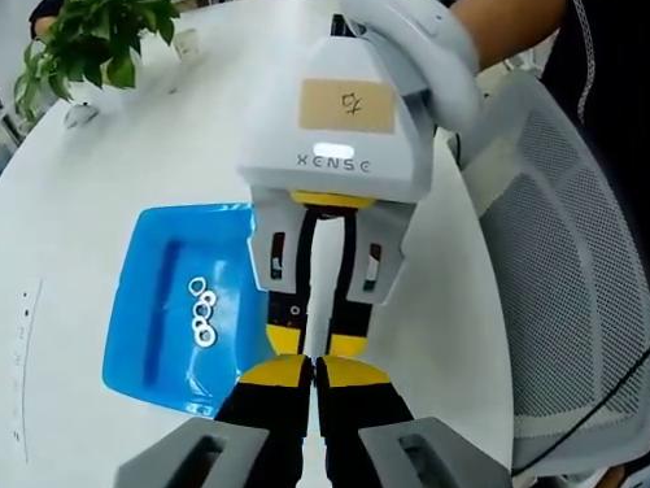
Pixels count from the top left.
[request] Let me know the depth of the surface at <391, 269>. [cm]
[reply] About 14.7 cm.
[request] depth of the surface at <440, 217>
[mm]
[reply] About 285 mm.
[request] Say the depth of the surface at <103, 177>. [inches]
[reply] Roughly 12.4 in.
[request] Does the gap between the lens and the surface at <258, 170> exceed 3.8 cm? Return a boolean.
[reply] true
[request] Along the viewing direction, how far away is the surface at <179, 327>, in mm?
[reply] Roughly 217 mm from the viewpoint.
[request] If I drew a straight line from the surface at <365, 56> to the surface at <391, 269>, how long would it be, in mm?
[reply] roughly 109 mm
